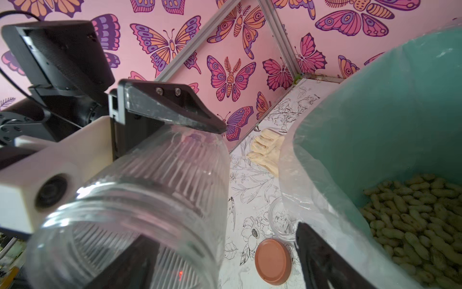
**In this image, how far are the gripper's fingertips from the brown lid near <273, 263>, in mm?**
Around 356 mm

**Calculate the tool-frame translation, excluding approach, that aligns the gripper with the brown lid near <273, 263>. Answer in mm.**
103 mm to the right; 304 mm down

